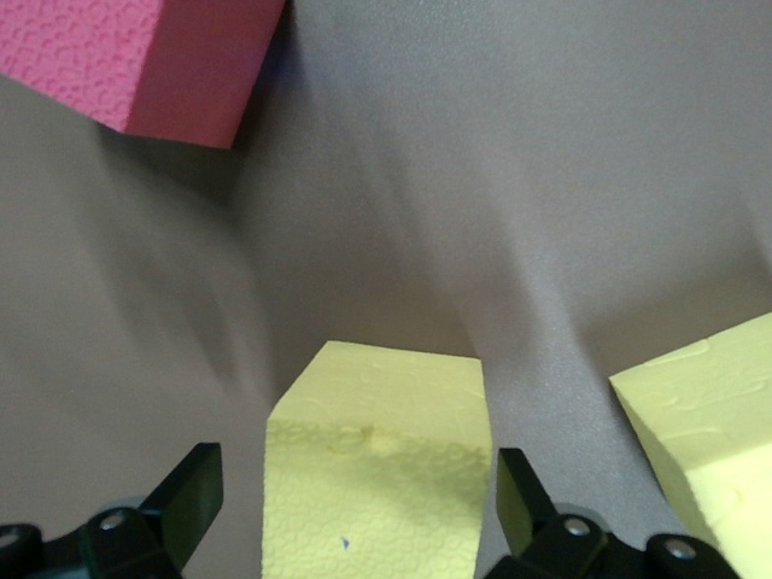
Relative to the gripper, where exactly is the yellow block @ (379, 439): left/right, above/below, ahead/behind (millimeters)? Roughly is fine.
8 right / 30 up / 45 back

Which one, up or down in the camera frame, makes the tool point straight at the pink block @ (164, 69)?
up

How far should the hand move laterally to line up with the pink block @ (164, 69) (millimeters)? Roughly is fine.
46 left

